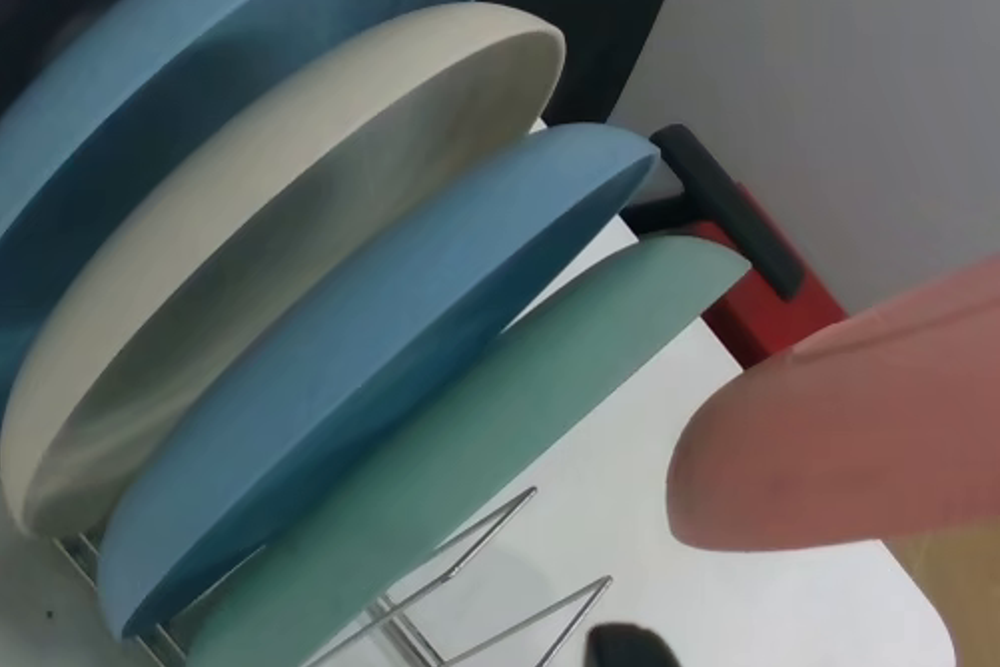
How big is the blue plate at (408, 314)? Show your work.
Physical span ≈ 17.8 cm
Edge pixels: (98, 587), (616, 130)
Span in pixels = √((616 − 98)² + (587 − 130)²) = 691 px
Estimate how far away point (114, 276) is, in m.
0.275
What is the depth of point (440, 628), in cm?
49.2
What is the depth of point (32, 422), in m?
0.294
